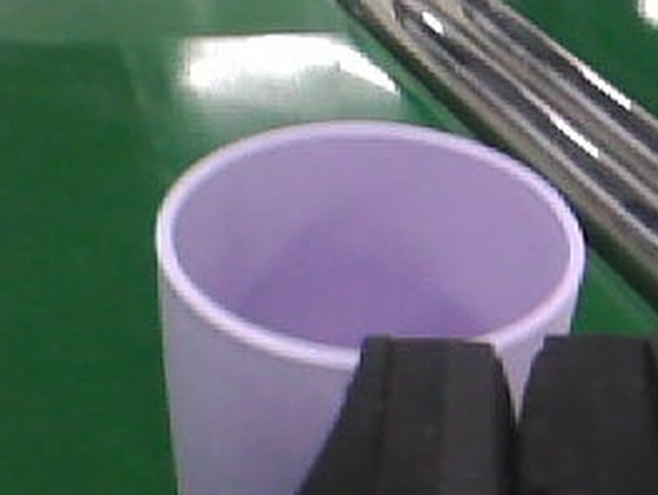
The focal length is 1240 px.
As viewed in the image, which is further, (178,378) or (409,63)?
(409,63)

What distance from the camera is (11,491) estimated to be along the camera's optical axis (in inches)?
12.60

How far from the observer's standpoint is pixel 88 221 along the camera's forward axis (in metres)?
0.417

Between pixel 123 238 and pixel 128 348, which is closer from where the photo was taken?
pixel 128 348

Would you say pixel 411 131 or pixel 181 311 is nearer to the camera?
pixel 181 311

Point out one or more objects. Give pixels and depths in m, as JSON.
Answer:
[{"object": "lilac cup", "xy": [366, 301], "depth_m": 0.279}]

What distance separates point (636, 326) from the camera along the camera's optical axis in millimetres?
386

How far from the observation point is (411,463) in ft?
0.318

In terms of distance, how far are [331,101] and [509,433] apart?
39.8 cm

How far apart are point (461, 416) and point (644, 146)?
39.8 centimetres

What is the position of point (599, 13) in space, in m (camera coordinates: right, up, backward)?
(0.131, 0.114, -0.587)

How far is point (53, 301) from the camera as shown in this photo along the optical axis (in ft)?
1.249

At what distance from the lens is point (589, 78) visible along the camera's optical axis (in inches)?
20.69

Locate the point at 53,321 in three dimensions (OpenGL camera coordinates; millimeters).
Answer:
(-77, -20, -373)

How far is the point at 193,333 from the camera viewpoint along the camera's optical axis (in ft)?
0.691

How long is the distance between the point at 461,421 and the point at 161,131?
1.229ft

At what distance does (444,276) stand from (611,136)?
0.236 metres

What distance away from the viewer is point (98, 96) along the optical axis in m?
0.487
